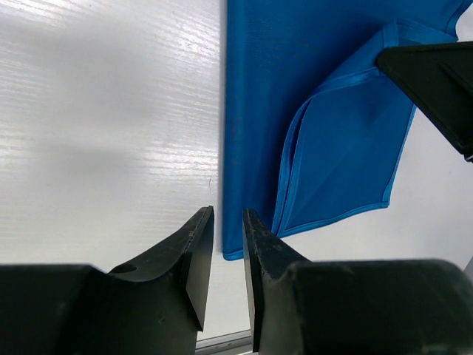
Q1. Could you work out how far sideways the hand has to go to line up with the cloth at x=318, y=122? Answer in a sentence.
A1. Seen from the wrist camera, the cloth at x=318, y=122 is offset from the fingertips by 7.9 cm to the right.

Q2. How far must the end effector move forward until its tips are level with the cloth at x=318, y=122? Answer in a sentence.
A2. Moving straight along its axis, the tool tip reaches the level of the cloth at x=318, y=122 after 12.6 cm.

